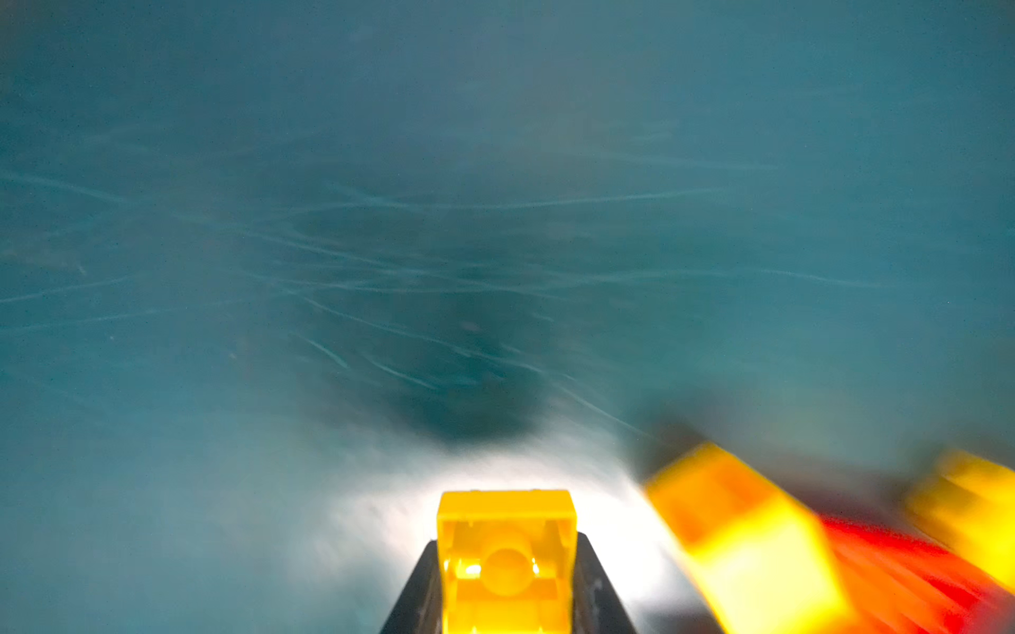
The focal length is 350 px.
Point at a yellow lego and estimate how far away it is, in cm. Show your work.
Position in the image: (506, 555)
Opposite edges: (440, 562), (574, 562)
Apparent span = 574 - 440 = 134 px
Real span: about 3.1 cm
Depth = focal length * real span / apparent span = 350 * 3.1 / 134 = 8.1 cm
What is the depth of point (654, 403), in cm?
12.3
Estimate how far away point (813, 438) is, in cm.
13.0
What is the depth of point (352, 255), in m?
0.107
